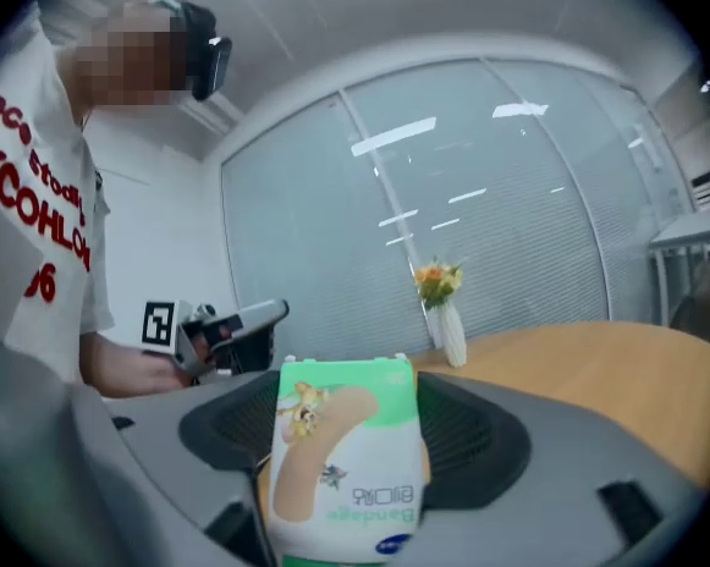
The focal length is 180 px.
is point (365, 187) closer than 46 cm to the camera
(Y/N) N.
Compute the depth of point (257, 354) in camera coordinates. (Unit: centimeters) The estimated depth of point (257, 354) from the camera is 22.5 cm.
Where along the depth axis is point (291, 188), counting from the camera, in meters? The range from the camera to point (291, 188) is 0.964 m.
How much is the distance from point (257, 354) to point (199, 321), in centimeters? Point (199, 321) lies at a distance from point (257, 354) of about 8.9 cm.
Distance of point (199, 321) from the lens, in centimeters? Point (199, 321) lies at roughly 17.1 cm from the camera.
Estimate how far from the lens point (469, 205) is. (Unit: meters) The range from the camera to point (469, 205) is 0.727 m.
